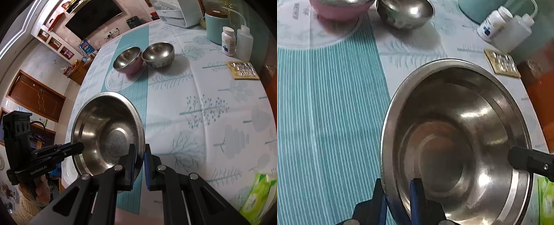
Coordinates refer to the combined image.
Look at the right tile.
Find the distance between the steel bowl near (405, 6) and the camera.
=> Maybe 0.364 metres.
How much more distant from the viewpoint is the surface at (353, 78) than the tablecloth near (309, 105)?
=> My estimate is 0.046 metres.
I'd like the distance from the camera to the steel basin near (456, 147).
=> Somewhere near 0.184 metres.
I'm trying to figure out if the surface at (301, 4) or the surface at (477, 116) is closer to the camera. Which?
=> It's the surface at (477, 116).
